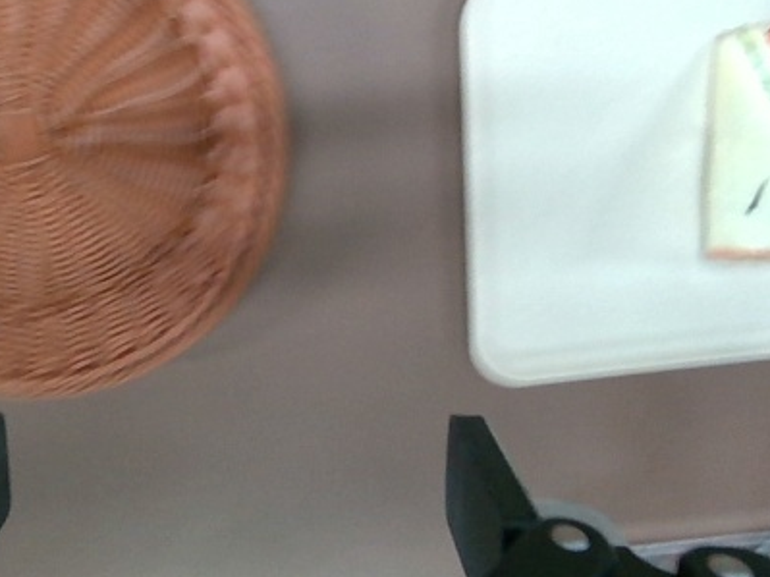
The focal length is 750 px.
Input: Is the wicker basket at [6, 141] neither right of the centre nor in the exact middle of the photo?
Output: Yes
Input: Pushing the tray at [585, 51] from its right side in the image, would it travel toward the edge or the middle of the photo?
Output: The middle
